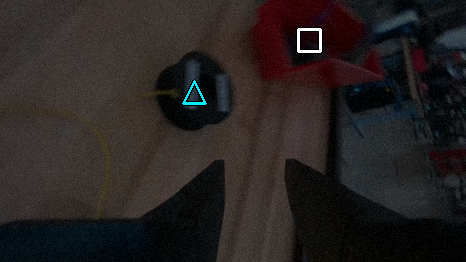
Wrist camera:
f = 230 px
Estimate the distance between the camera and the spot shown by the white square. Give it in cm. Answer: approximately 39.0 cm
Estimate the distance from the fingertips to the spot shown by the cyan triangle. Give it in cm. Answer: approximately 11.2 cm
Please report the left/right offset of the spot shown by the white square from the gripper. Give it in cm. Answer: right: 11.9 cm
